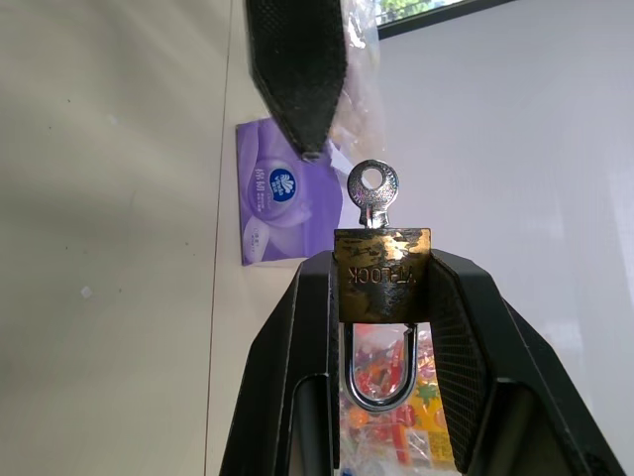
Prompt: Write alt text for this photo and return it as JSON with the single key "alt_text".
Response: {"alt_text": "Black gripper fingers holding a worn padlock with a key in it, near a purple package on a pale surface."}

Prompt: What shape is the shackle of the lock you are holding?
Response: The shackle is shaped like a U.

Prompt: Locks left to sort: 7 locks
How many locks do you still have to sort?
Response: I still have 7 locks to sort.

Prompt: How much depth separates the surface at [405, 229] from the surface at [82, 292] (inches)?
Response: 3.7

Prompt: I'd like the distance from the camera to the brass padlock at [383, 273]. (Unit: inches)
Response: 3.8

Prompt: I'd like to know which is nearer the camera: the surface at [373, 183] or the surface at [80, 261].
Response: surface at [373, 183]

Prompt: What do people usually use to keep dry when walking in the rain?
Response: An umbrella or raincoat

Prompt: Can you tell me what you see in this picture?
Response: My black gripper is holding a worn padlock with a key in it, with a purple package and some colorful plastic packaging in the background.

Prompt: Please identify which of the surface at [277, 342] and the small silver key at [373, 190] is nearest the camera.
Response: surface at [277, 342]

